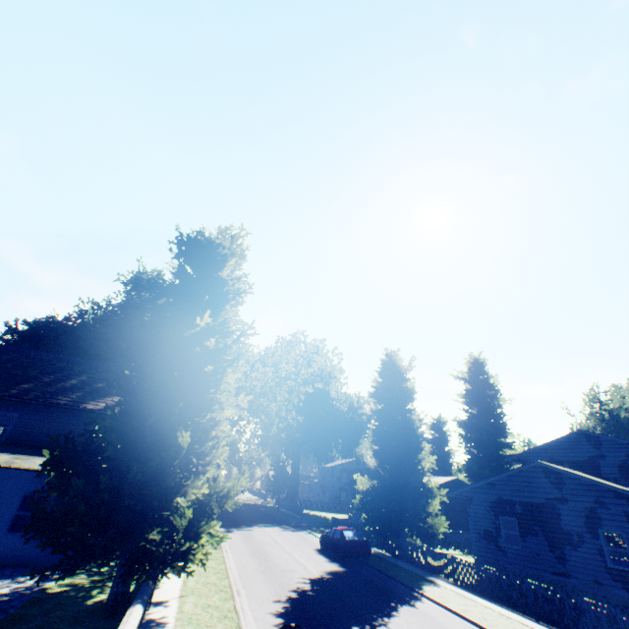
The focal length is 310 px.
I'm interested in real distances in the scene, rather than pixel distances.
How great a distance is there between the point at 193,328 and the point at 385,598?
47.4 ft

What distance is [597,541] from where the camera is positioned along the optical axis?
1628 cm

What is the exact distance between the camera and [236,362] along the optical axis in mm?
13898

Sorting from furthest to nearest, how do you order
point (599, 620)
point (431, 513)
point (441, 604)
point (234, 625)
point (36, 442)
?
point (431, 513), point (36, 442), point (441, 604), point (599, 620), point (234, 625)

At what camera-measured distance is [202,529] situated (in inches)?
408

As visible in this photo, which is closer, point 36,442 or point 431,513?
point 36,442

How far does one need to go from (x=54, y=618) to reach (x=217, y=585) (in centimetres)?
567

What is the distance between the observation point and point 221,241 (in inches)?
639

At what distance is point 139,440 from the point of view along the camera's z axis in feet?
36.1

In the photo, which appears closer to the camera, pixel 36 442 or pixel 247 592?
pixel 247 592

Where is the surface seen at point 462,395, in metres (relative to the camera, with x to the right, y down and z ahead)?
(23.24, 12.74, 49.41)

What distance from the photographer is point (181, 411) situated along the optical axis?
41.4ft

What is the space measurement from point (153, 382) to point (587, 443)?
32234 mm

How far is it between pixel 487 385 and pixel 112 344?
49.2 metres

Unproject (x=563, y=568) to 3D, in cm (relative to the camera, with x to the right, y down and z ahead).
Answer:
(1338, 1364, 1689)

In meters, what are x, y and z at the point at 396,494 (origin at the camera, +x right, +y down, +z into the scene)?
(6.14, 13.49, 23.53)

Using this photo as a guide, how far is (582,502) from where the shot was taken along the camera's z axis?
1723cm

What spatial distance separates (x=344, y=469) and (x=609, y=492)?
58275 mm

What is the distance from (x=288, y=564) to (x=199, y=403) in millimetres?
12124

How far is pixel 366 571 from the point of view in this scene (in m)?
18.1

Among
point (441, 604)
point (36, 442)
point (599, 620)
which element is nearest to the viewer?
point (599, 620)

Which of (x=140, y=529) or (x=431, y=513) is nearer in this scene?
(x=140, y=529)

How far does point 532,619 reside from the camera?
505 inches
